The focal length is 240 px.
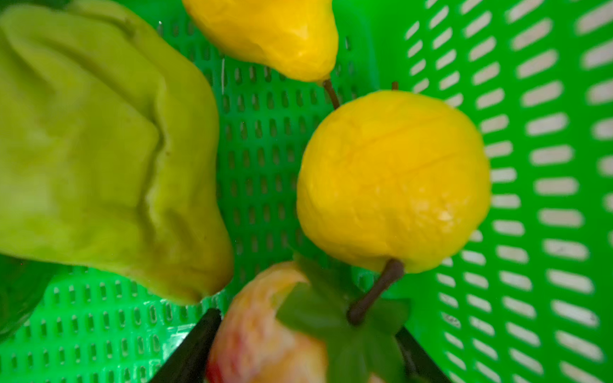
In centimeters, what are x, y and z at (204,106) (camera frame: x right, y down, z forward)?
(-2.9, -2.3, 6.6)

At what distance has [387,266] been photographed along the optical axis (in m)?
0.065

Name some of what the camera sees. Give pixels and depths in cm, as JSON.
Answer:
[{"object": "round yellow fruit", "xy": [393, 179], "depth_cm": 5.9}, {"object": "green pear", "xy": [76, 146], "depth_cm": 4.4}, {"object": "yellow pear", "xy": [271, 25], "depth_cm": 6.8}, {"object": "strawberry", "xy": [260, 351], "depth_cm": 5.8}]

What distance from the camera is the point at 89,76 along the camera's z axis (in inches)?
1.77

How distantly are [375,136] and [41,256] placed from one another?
8.2cm

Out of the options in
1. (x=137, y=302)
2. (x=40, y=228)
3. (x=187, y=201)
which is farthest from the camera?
(x=137, y=302)

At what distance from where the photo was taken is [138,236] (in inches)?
2.36

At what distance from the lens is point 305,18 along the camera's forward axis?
0.070 meters

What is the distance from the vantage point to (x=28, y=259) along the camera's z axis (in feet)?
0.248

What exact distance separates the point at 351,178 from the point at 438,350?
0.088 meters

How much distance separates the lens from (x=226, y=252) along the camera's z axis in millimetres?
84

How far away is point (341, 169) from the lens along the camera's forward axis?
0.207 feet

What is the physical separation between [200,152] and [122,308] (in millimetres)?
83

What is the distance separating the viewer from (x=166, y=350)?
0.335 ft

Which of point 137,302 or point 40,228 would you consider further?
point 137,302

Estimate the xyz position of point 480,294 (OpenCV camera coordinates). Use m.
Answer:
(0.058, 0.032, 0.083)

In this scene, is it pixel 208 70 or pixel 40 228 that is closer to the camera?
pixel 40 228

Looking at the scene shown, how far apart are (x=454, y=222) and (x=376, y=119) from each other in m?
0.031
